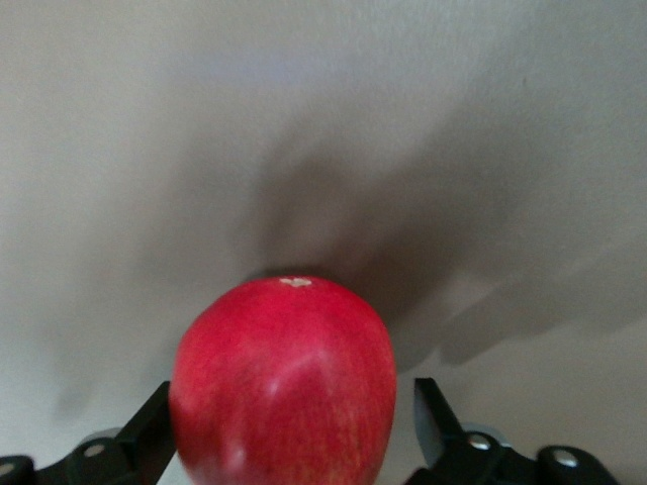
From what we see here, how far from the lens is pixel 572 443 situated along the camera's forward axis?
0.162 m

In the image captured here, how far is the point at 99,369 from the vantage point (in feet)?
0.678

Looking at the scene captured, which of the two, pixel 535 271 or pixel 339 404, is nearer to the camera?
pixel 339 404

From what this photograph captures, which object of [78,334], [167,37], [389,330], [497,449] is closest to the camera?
[497,449]

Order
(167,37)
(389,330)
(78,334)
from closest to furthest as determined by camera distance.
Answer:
(167,37) → (389,330) → (78,334)

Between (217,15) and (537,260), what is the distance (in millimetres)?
130

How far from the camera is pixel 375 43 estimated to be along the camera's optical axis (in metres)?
0.114

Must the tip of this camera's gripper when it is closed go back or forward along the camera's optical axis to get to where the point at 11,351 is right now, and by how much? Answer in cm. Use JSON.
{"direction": "forward", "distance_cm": 5.2}

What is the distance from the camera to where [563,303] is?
5.37 inches

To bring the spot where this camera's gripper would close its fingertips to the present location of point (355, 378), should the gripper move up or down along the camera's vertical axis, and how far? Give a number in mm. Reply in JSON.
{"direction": "up", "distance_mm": 21}

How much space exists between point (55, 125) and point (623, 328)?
8.74 inches

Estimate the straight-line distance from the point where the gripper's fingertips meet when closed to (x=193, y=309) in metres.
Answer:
0.058

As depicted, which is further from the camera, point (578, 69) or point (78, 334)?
point (78, 334)

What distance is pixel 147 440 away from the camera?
117 millimetres

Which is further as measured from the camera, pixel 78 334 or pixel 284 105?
pixel 78 334

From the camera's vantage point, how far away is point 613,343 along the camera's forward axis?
0.455 ft

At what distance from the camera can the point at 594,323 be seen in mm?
137

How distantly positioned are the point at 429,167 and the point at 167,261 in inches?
4.44

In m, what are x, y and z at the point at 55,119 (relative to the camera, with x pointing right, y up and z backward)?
(-0.103, 0.048, -0.148)

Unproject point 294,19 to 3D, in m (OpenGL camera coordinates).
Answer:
(-0.009, 0.067, -0.116)

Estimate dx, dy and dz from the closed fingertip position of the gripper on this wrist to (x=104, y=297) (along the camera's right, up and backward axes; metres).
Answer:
(-0.093, 0.035, -0.019)

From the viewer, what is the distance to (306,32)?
11.7cm

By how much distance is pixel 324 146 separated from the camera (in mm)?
131

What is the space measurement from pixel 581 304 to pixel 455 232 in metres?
0.051

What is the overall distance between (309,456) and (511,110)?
0.113 m

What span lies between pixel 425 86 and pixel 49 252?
17.6 cm

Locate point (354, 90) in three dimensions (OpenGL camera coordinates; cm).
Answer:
(0.9, 4.8, -12.1)
